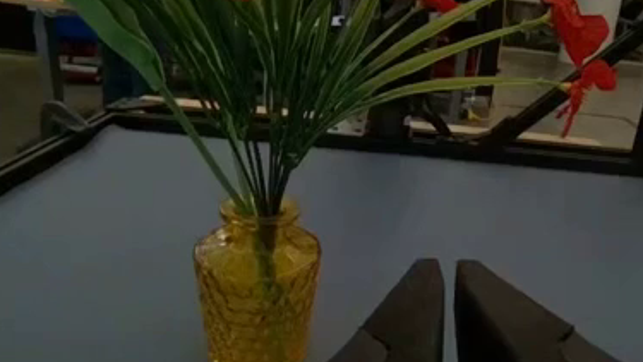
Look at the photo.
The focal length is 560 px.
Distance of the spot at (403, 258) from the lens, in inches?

19.2

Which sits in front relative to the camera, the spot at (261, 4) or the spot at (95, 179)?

spot at (261, 4)

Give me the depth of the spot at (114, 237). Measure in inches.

19.9

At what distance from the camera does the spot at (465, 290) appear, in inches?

3.6

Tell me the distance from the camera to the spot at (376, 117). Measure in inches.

30.3

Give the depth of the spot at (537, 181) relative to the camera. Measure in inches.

27.1

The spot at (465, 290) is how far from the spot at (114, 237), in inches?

18.2

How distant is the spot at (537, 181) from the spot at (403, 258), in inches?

11.7

